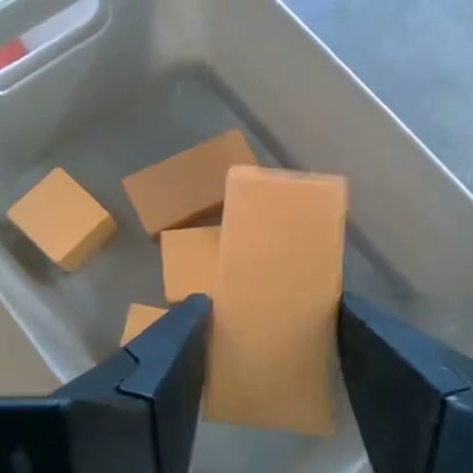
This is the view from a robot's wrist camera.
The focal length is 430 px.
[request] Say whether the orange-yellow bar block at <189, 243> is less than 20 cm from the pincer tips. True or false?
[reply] True.
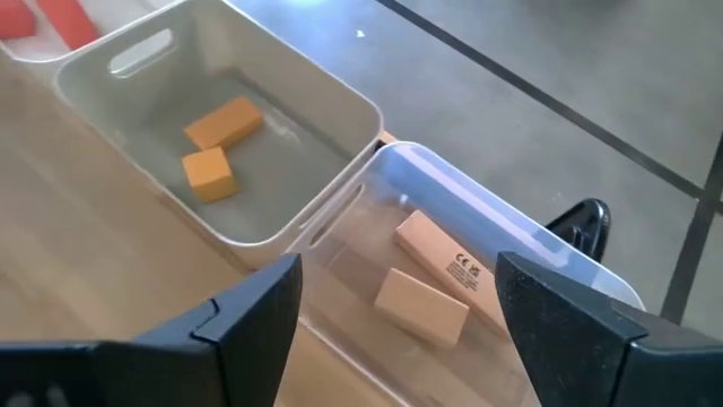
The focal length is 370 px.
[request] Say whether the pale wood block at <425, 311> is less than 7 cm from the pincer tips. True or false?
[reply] False.
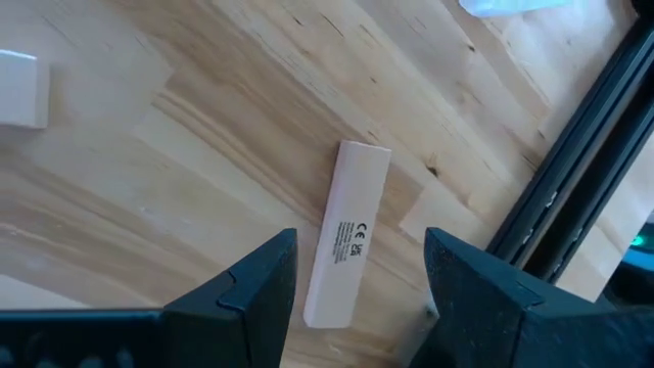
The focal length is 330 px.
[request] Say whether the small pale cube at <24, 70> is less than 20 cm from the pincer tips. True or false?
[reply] True.
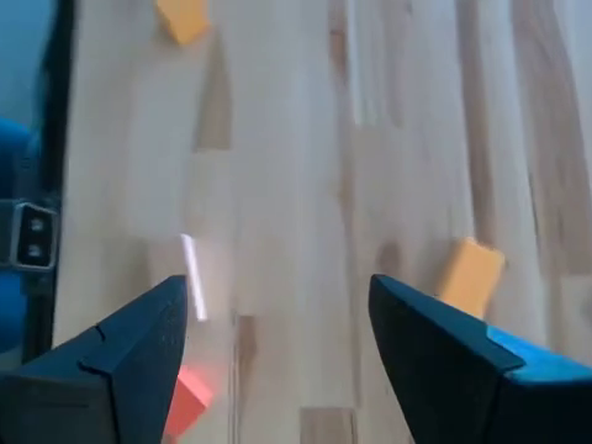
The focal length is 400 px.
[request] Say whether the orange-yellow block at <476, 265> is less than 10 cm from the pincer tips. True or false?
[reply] False.
